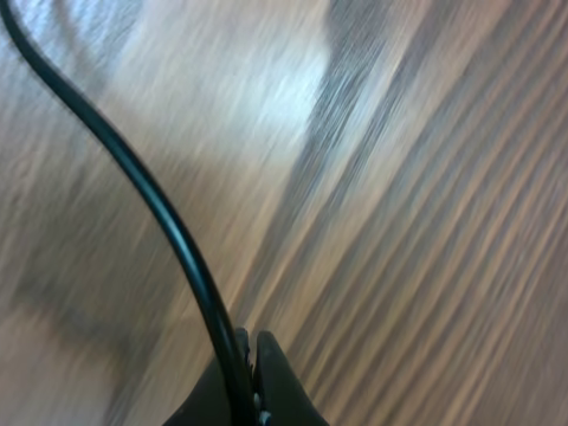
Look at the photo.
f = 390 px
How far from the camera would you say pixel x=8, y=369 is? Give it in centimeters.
10 cm

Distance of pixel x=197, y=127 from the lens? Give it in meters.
0.11 m

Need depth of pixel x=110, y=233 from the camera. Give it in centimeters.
11 cm

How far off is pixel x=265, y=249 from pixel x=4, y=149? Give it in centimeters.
8 cm

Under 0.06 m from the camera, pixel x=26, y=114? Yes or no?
no

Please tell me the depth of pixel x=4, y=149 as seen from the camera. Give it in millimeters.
99 mm

